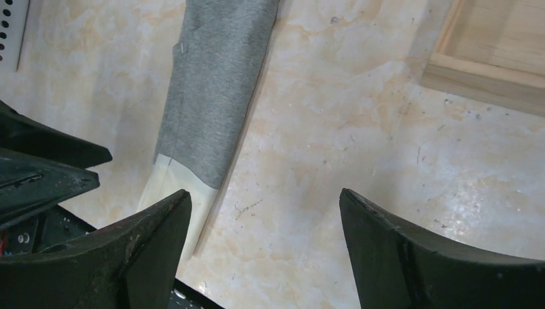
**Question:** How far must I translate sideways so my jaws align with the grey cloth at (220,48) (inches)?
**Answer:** 1.7 inches to the left

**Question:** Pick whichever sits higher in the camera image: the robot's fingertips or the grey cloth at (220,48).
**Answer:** the grey cloth at (220,48)

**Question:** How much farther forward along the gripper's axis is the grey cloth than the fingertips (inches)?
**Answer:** around 6.4 inches

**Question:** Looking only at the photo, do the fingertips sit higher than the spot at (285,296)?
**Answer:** yes

